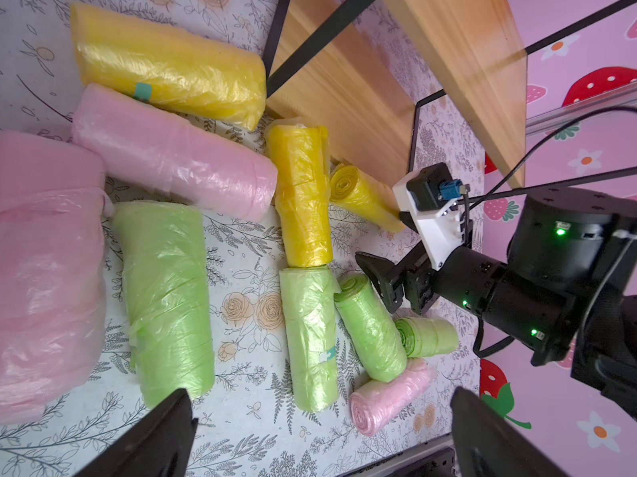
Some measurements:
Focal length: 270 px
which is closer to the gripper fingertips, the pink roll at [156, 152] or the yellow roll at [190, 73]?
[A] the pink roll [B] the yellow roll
A
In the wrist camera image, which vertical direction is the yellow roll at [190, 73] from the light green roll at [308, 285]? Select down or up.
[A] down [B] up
B
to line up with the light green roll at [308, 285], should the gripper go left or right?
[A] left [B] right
A
